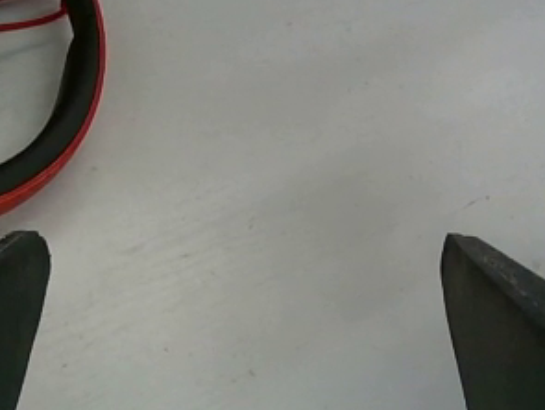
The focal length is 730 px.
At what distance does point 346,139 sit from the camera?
410 mm

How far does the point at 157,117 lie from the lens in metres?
0.370

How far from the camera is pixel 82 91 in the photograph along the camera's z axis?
0.316 m

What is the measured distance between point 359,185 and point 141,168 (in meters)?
0.121

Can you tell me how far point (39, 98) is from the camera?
0.350 metres

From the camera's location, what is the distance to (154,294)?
1.102 ft

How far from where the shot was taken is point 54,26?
0.367 meters

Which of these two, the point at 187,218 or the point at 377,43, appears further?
the point at 377,43

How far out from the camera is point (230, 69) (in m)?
0.398

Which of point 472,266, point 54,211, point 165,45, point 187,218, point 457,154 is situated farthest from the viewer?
point 457,154

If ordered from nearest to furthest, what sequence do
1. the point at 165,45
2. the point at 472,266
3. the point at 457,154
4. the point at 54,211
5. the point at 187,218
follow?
the point at 472,266 < the point at 54,211 < the point at 187,218 < the point at 165,45 < the point at 457,154

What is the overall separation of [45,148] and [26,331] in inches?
6.69

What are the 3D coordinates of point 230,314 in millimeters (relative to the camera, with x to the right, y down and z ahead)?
(-20, 52, 346)

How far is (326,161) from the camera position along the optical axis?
1.309ft

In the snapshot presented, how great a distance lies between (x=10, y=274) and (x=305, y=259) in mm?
246

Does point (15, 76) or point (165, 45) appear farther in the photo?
point (165, 45)

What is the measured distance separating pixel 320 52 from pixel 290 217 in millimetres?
110

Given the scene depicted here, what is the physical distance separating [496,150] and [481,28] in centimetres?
9.3

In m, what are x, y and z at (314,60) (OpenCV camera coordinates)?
(0.025, -0.085, 0.423)

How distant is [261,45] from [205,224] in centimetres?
11.7

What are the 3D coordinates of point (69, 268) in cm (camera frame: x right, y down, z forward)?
(-9.1, 2.8, 32.6)

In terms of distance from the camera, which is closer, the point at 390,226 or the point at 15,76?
the point at 15,76

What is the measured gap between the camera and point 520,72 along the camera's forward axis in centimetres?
48.4
